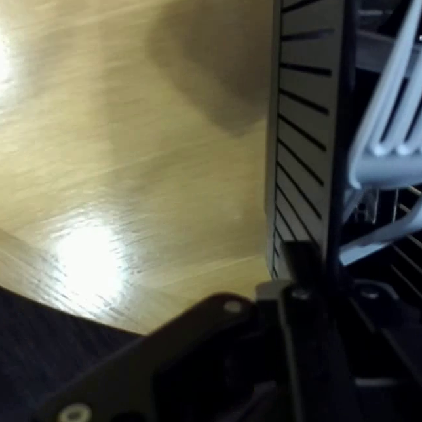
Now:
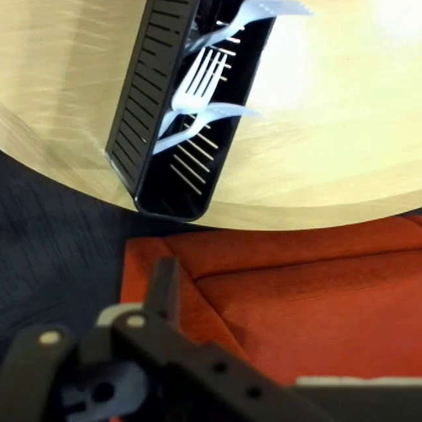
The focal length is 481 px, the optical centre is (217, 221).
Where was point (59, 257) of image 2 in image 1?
hidden
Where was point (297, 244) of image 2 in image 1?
out of view
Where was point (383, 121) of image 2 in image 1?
out of view
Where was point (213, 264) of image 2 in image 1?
hidden
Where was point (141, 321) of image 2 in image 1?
on the gripper
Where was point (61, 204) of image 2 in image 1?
hidden
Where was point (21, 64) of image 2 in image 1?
out of view
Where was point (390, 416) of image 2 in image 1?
on the gripper
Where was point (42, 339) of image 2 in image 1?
on the gripper
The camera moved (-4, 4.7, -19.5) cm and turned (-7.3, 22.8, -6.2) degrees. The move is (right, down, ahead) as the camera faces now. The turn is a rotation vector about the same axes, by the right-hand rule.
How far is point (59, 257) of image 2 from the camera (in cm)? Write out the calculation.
Same point in image 1: hidden, so can't triangulate
Estimated depth ≈ 105.2 cm
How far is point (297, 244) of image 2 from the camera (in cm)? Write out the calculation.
Same point in image 1: out of view, so can't triangulate
Estimated depth ≈ 89.9 cm
